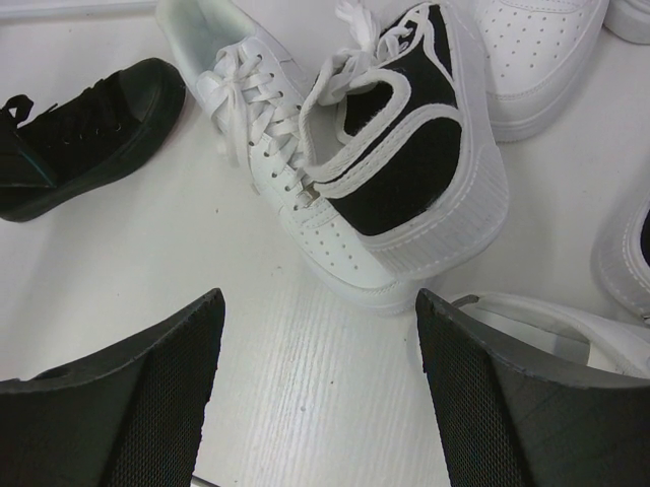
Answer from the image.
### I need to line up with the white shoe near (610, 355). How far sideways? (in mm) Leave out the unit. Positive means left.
-134

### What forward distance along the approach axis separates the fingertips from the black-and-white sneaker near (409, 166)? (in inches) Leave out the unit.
2.0

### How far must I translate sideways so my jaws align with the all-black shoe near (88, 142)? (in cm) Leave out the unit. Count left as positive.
+21.9

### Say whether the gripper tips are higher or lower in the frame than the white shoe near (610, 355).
higher

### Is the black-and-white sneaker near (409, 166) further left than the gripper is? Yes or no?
no

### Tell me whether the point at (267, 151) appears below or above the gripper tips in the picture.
above

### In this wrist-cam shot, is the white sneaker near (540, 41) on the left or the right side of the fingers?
right

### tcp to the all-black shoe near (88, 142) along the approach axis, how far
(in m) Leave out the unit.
0.238

